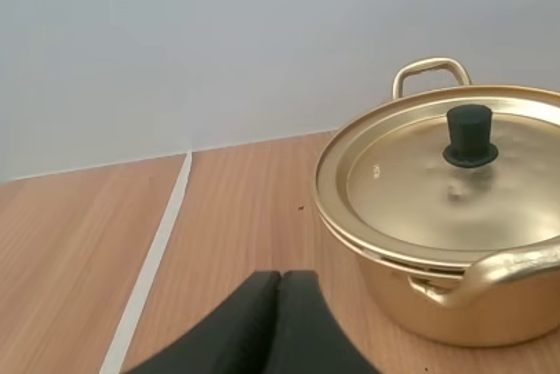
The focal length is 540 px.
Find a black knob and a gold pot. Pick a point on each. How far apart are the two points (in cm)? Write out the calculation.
Black knob: pixel (469, 123), depth ≈ 26.6 cm
Gold pot: pixel (482, 200), depth ≈ 25.4 cm
Gap across the image ≈ 3.8 cm
Depth gap = 26.6 - 25.4 = 1.2 cm
Distance = sqrt(gap across the image^2 + depth gap^2) = sqrt(3.8^2 + 1.2^2) = 4.0 cm
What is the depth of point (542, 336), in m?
0.28
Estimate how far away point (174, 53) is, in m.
0.46
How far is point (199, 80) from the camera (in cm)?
47.5
